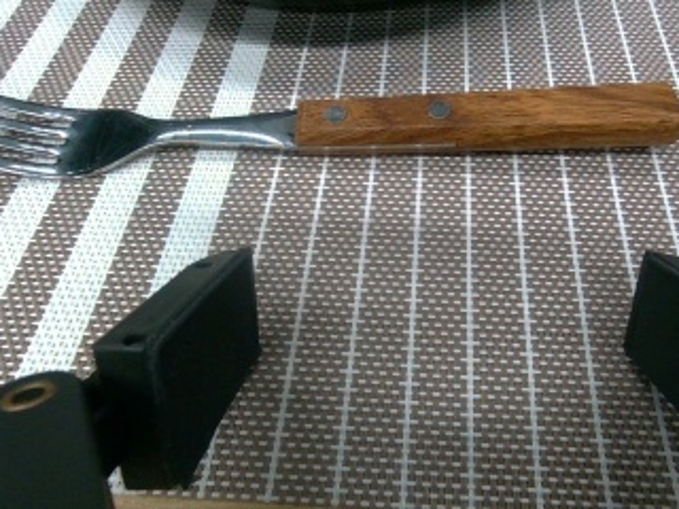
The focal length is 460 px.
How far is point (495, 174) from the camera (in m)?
0.122
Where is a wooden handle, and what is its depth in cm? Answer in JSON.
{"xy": [610, 115], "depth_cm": 11.6}
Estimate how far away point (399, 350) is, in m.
0.100
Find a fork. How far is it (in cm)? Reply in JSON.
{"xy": [30, 138], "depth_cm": 13.2}
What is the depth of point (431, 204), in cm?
11.8
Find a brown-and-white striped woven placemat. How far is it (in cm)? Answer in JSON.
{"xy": [444, 391], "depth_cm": 9.6}
